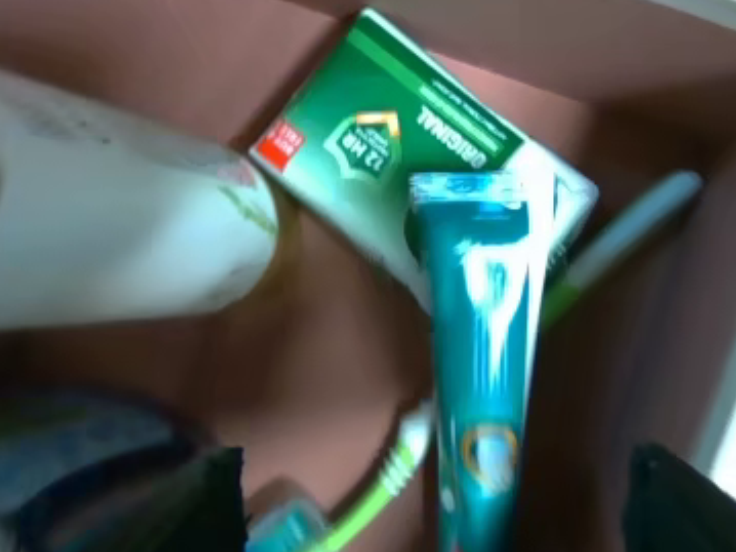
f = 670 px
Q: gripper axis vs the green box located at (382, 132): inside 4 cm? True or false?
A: true
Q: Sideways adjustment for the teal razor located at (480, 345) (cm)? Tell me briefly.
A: Roughly 1.5 cm right for the teal razor located at (480, 345).
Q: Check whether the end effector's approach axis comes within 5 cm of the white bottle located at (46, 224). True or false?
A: false
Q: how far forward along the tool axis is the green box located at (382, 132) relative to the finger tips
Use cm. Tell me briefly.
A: Around 12.0 cm to go.
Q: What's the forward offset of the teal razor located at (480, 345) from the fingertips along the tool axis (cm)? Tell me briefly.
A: About 5.3 cm.
